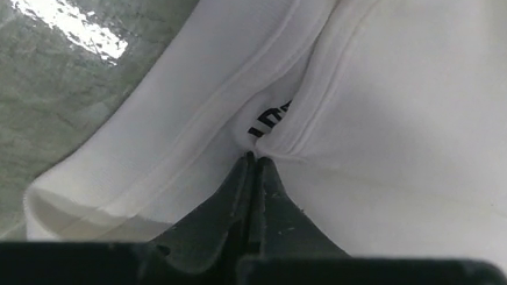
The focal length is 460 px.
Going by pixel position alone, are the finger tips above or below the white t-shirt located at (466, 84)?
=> below
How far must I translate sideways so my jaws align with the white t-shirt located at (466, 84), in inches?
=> right: 2.7
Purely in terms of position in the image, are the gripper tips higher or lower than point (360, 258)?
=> higher
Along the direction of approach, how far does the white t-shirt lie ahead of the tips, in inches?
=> 0.8
